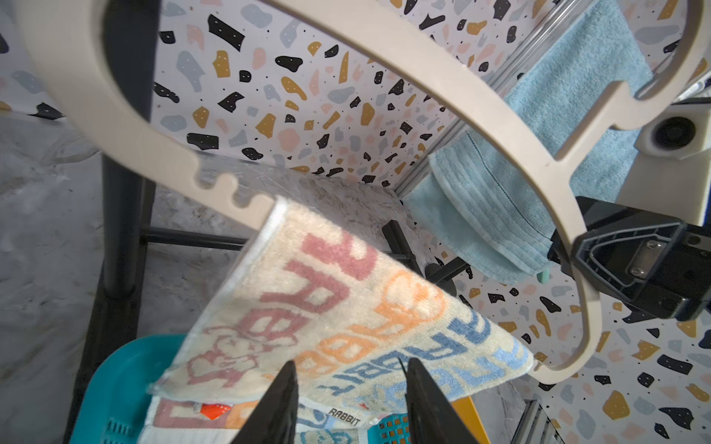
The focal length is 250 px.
Query: Which way is the basket at pixel column 117, row 400 from the hand, and how far along each of the hand's axes?
Options: left by 16.7 cm, down by 9.2 cm and forward by 4.5 cm | right by 16.7 cm, down by 9.2 cm and forward by 4.5 cm | left by 16.7 cm, up by 9.2 cm and forward by 4.5 cm | right by 16.7 cm, up by 9.2 cm and forward by 4.5 cm
Result: left by 16.7 cm, down by 9.2 cm and forward by 4.5 cm
Query: Looking down from my wrist, is the light-blue towel at pixel column 475, row 202 off to my left?
Options: No | Yes
Result: No
Query: How far forward is the light-blue towel at pixel column 475, row 202, measured from the fingertips along where the gripper points?
Options: 250.5 cm | 66.4 cm | 34.2 cm | 129.0 cm
Result: 34.2 cm
